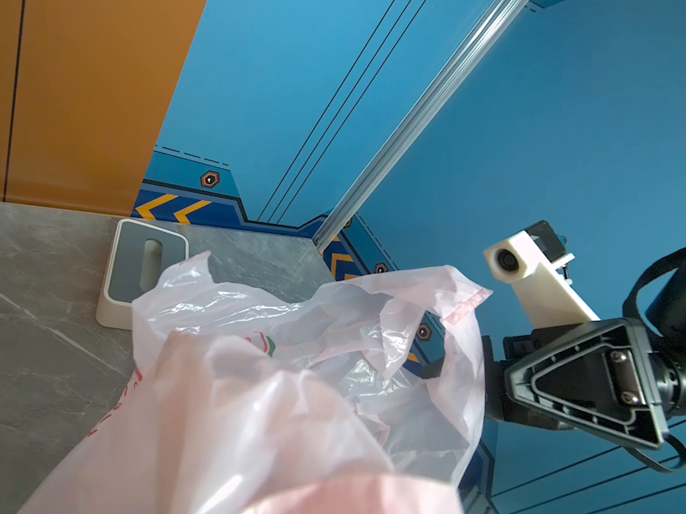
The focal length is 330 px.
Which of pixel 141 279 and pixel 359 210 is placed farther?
pixel 359 210

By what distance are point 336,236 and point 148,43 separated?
72.5 cm

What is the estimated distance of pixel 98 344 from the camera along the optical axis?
1.420 feet

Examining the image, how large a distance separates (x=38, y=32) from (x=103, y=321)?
0.373 meters

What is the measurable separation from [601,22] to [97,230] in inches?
40.51

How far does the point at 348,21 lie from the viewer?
632 millimetres

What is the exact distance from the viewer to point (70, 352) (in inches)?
15.89

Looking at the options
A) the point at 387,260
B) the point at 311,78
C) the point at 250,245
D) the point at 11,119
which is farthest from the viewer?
the point at 387,260

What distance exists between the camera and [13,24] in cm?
36.1

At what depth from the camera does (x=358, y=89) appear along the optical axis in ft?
2.508

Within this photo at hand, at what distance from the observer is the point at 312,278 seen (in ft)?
2.935

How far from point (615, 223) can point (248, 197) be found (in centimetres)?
76.3

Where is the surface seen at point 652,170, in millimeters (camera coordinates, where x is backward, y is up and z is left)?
(-653, 143, -540)

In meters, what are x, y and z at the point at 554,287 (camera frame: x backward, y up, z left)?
(-0.266, -0.022, -0.155)

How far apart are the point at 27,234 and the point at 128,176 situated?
19.2 cm

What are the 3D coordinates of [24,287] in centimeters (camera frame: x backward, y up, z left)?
(-41.2, -4.1, 45.3)

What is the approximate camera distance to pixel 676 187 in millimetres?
634

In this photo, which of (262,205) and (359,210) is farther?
(359,210)

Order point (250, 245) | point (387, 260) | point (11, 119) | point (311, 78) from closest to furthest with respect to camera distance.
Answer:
1. point (11, 119)
2. point (311, 78)
3. point (250, 245)
4. point (387, 260)

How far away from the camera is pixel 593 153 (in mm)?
704

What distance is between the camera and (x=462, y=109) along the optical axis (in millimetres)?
865

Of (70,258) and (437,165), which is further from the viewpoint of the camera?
(437,165)

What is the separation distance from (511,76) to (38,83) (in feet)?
2.974
